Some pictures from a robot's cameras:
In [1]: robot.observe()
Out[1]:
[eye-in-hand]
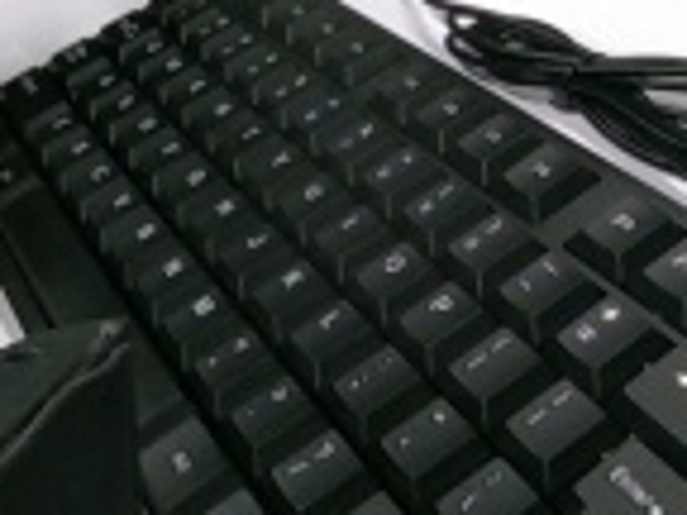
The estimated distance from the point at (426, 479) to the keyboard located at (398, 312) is 0.045 m.
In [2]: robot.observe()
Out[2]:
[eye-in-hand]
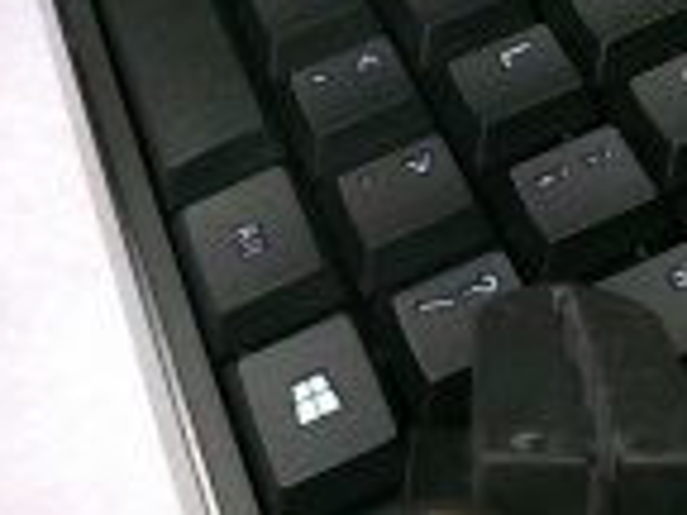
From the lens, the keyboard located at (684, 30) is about 0.131 m away.
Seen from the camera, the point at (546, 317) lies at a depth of 0.085 m.
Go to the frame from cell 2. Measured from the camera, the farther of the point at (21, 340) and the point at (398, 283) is the point at (21, 340).
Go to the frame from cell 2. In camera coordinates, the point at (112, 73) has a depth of 0.156 m.
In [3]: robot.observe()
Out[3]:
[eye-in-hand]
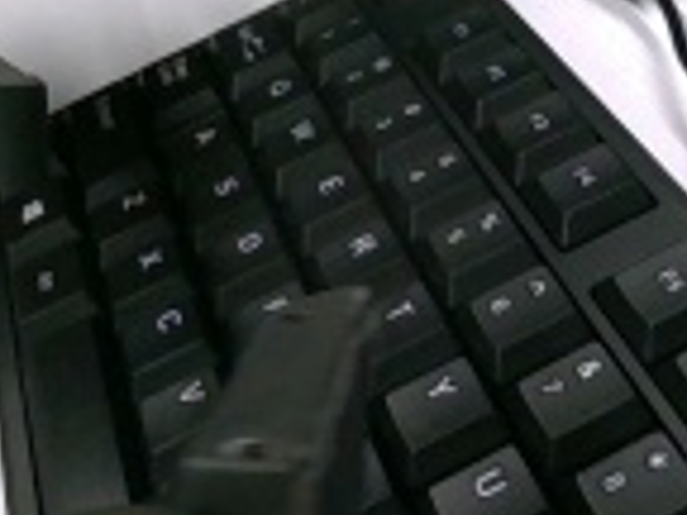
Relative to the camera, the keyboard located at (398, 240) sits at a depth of 0.189 m.
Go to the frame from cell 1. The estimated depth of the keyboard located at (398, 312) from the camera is 0.217 m.
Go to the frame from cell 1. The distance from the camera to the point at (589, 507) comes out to 0.164 m.
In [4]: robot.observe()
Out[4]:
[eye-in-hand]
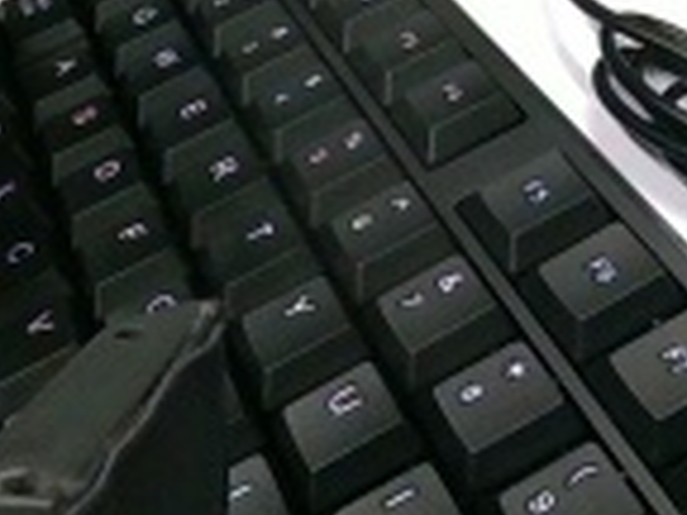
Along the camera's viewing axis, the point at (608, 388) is 0.133 m out.
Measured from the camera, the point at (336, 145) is 0.177 m away.
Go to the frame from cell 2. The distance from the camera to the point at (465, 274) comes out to 0.120 m.
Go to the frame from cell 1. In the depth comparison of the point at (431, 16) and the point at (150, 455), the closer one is the point at (150, 455).
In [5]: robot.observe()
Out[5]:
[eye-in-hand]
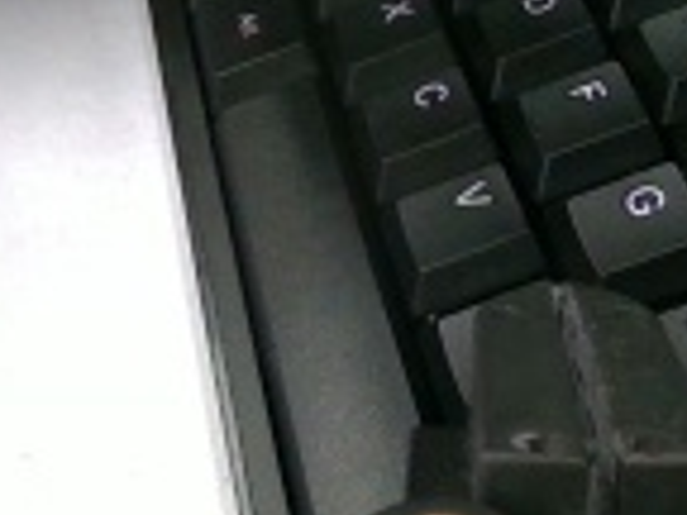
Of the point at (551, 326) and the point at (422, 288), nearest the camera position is the point at (551, 326).
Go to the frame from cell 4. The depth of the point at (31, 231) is 0.189 m.
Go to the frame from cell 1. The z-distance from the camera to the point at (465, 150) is 0.244 m.
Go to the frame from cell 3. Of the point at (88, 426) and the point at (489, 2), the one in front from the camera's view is the point at (88, 426).
